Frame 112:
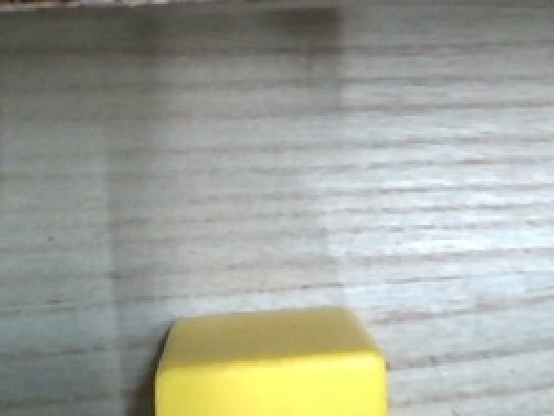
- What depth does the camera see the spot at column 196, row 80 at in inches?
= 8.5
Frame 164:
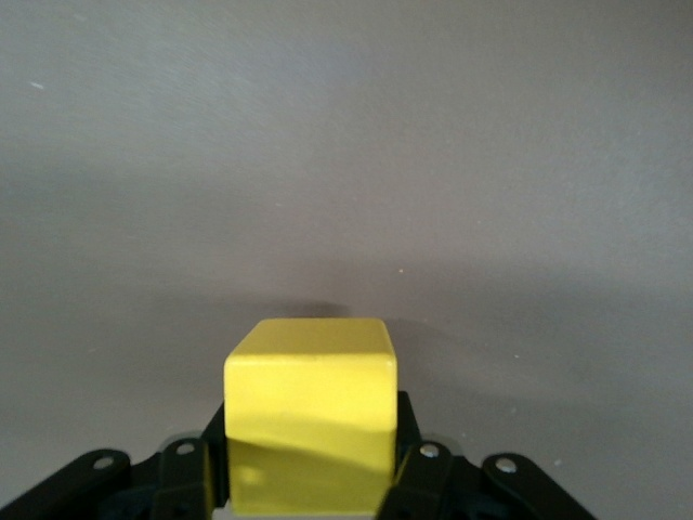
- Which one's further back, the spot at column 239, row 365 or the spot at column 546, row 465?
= spot at column 546, row 465
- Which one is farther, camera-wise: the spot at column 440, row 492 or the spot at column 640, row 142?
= spot at column 640, row 142
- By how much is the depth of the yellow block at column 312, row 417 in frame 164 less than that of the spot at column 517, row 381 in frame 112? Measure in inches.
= 4.1
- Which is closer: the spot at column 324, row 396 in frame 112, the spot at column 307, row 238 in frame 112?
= spot at column 324, row 396 in frame 112
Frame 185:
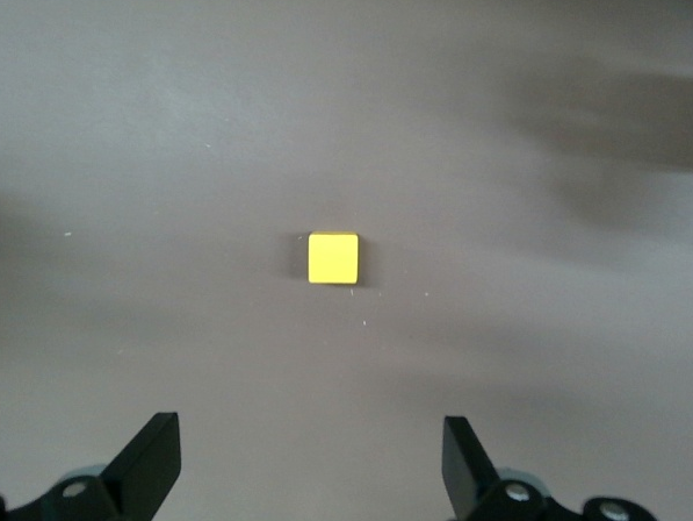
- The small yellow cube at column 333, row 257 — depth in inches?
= 18.1
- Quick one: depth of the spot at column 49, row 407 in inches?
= 21.1
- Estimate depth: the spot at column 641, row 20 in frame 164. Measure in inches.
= 6.6
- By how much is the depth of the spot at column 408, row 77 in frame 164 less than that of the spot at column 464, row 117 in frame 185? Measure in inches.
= 12.2
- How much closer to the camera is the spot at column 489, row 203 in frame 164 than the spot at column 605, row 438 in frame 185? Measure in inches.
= 13.7
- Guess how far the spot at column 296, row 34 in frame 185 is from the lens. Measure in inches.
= 18.7
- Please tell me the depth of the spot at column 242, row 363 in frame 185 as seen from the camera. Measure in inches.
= 20.6
